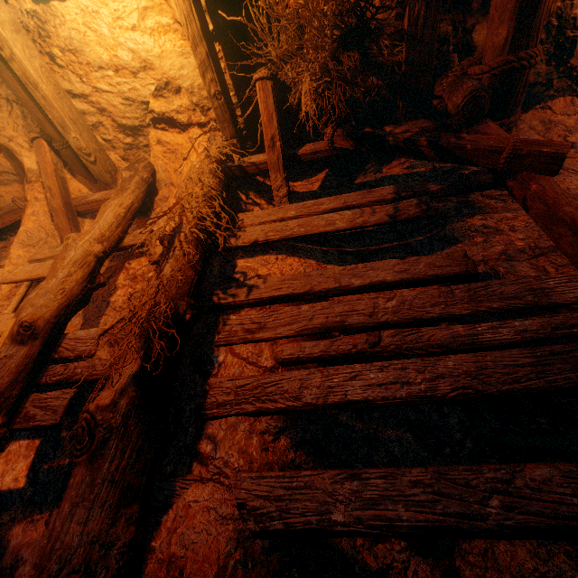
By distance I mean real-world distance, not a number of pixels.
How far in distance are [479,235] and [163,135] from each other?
3.65 m

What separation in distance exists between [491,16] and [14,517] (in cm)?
500

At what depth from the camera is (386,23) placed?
2551mm

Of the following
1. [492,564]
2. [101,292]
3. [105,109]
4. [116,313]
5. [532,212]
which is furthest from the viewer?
[105,109]

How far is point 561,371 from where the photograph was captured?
145 centimetres

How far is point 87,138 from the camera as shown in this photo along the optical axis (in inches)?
129

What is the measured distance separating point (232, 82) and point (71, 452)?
3.73m

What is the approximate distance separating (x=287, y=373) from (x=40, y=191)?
381cm

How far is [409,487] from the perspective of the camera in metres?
1.27

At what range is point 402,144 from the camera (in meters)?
2.47

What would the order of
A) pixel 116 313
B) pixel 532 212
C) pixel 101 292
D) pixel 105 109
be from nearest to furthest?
pixel 532 212
pixel 116 313
pixel 101 292
pixel 105 109

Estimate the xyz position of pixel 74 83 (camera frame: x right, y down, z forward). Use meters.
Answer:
(-2.33, -2.23, 3.14)

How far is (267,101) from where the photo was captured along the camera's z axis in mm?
2883

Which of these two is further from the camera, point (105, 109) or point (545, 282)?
point (105, 109)

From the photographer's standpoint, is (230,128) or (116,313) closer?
(116,313)

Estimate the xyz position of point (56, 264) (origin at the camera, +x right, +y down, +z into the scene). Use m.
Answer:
(-2.02, -0.22, 2.51)

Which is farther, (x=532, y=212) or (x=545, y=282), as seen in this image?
(x=532, y=212)

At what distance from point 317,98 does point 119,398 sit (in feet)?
11.2

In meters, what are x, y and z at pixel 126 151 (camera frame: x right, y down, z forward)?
(-2.08, -1.76, 3.70)

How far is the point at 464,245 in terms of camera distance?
8.01 ft

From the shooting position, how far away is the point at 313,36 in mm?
2701

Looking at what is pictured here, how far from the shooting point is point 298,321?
1.99m

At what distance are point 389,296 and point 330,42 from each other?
2.48 metres
